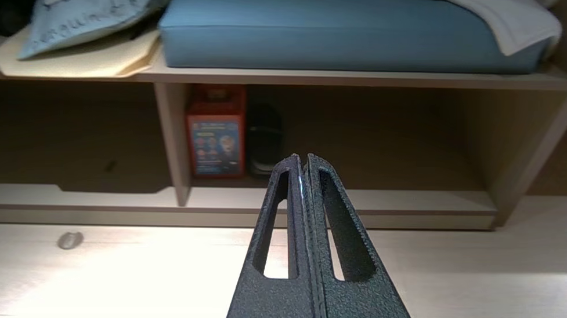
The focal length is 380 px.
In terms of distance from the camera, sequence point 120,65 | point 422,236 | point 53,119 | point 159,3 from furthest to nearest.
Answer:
point 53,119
point 422,236
point 159,3
point 120,65

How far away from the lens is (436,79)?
0.73 meters

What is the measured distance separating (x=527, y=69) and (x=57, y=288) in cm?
108.8

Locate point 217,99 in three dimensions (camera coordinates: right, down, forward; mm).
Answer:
(-164, -149, 955)

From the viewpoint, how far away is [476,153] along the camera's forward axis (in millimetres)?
1070

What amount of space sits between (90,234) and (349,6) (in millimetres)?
807

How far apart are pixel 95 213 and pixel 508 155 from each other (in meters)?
1.03

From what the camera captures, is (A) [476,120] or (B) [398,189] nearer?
(B) [398,189]

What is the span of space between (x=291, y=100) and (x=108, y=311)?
0.86m

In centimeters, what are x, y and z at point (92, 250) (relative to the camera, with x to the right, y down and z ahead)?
(-46.9, 22.5, 89.9)

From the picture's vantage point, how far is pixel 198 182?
38.95 inches

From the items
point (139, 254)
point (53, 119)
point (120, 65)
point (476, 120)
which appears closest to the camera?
point (120, 65)

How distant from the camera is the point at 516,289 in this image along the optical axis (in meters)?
0.87

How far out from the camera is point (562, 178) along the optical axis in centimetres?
118.1

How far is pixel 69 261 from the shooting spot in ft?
2.86

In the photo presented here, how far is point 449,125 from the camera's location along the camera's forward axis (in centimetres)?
122.7

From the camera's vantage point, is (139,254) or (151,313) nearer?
(151,313)

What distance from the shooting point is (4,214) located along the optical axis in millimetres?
922

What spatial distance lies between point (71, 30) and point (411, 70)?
2.153ft

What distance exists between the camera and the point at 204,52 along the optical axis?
69.9 centimetres

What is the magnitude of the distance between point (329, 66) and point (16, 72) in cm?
57.4

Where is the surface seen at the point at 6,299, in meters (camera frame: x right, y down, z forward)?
(-0.612, 0.310, 0.790)

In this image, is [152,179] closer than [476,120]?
Yes
